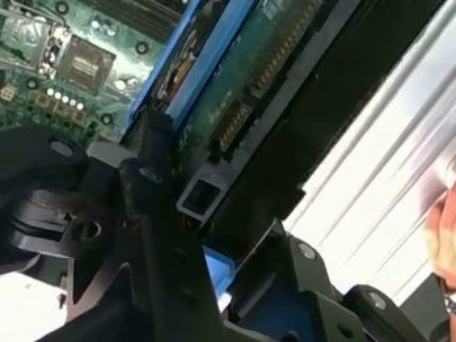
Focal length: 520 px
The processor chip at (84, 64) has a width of 4.1 cm.
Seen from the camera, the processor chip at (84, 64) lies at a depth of 46.0 cm.
